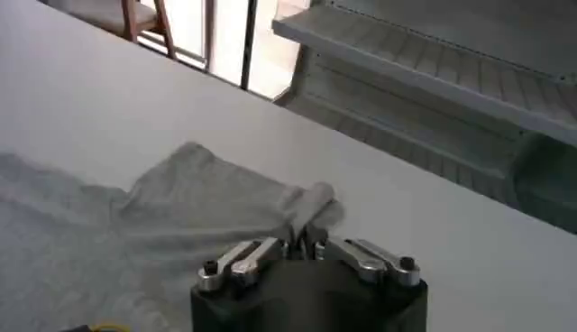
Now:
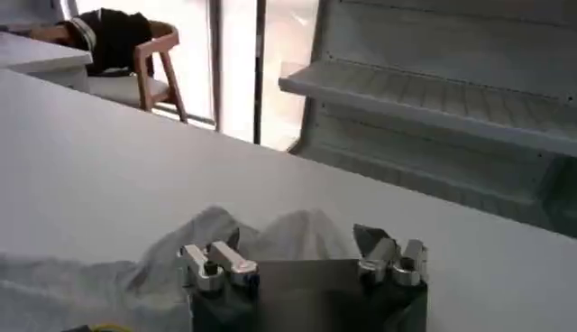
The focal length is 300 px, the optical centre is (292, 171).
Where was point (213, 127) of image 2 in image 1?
[202, 65]
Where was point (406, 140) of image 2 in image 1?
[396, 101]
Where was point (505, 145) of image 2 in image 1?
[490, 118]
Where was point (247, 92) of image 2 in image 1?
[240, 31]
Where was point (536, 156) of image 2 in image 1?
[517, 132]
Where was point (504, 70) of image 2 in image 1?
[506, 40]
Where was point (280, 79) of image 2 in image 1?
[274, 22]
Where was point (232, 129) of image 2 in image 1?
[222, 71]
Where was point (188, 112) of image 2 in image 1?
[177, 45]
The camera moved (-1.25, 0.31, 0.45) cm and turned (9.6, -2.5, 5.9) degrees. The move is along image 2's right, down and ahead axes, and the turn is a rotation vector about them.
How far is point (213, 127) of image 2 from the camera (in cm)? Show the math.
Same point in image 1: (202, 65)
Lens distortion: small
With the camera's turn undone = (202, 65) rotated by (-9.6, 2.5, -5.9) degrees = (212, 128)
Parallax in x = 212 - 213 = -1 px, too small to triangulate
Depth by eye ≈ 197.4 cm
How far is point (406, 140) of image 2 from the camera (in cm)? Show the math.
Same point in image 1: (396, 101)
Lens distortion: small
With the camera's turn undone = (396, 101) rotated by (-9.6, 2.5, -5.9) degrees = (403, 141)
Parallax in x = 403 - 406 = -3 px, too small to triangulate
Depth by eye ≈ 118.7 cm
